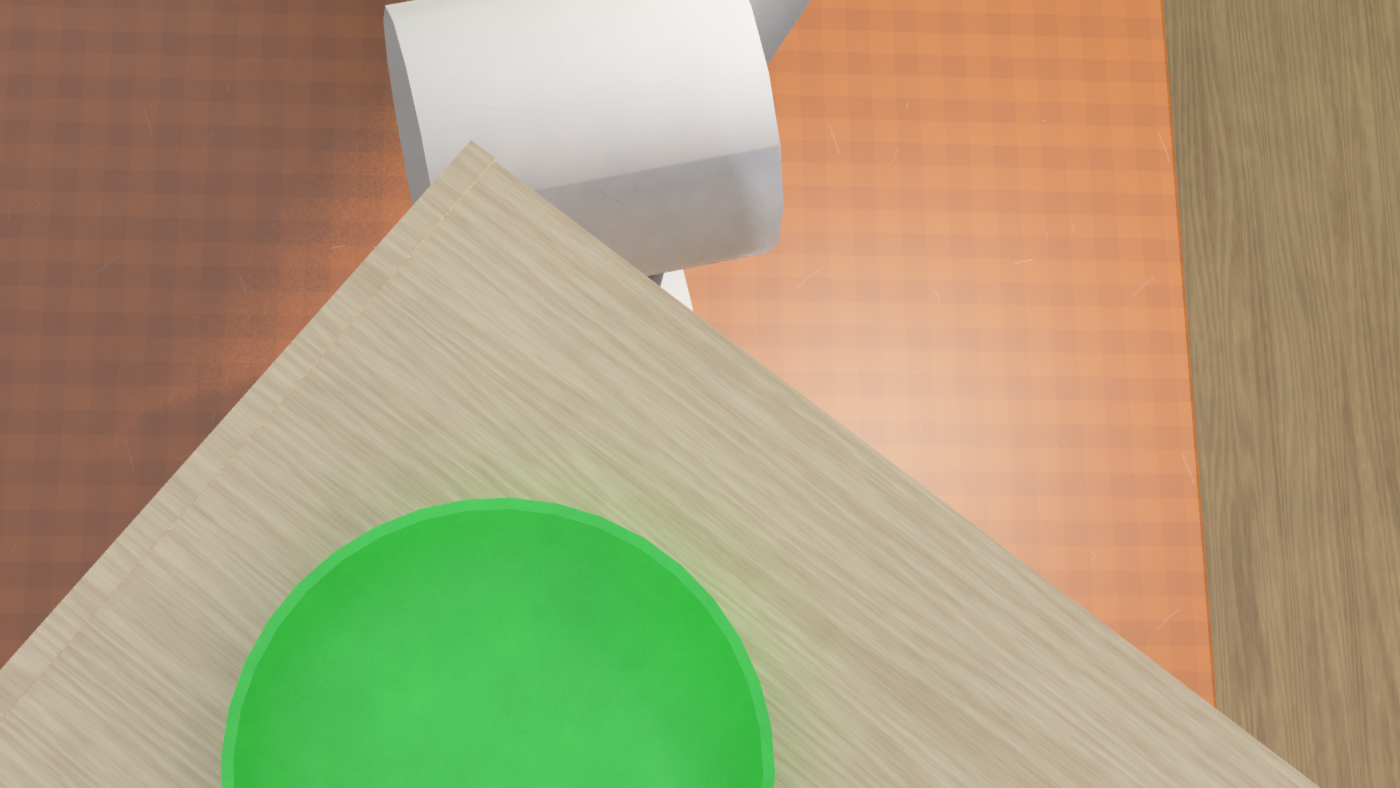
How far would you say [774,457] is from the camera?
0.677 meters

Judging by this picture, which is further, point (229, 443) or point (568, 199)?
point (568, 199)

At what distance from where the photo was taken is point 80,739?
0.637 m

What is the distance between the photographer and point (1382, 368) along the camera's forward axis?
2212mm

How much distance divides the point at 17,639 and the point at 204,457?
21.01 inches

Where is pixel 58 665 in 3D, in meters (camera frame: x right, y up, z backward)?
(-0.163, -0.069, -0.641)

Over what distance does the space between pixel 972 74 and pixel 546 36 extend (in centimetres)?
50.9

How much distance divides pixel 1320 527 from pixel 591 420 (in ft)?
5.225

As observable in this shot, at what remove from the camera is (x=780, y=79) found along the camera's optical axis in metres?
1.274

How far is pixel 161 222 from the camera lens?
122.0 cm

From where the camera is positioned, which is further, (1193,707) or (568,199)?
(568,199)

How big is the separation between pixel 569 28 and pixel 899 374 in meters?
0.452

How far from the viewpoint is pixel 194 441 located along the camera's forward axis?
1189mm

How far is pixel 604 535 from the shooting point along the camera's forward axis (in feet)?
2.103

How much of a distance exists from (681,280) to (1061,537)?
0.886 feet

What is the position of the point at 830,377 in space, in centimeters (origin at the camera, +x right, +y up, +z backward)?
(6.3, 0.8, -123.0)

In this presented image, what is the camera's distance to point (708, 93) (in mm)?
815

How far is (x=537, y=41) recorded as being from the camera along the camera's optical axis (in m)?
0.814

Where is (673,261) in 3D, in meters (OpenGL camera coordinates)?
(-0.009, 0.044, -0.849)

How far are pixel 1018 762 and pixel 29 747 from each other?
252 millimetres
